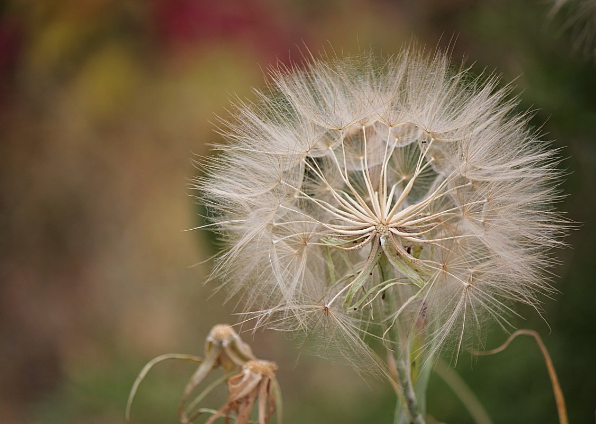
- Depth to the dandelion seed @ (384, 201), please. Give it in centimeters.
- around 18.6 centimeters
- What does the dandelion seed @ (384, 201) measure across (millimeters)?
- around 80 millimeters
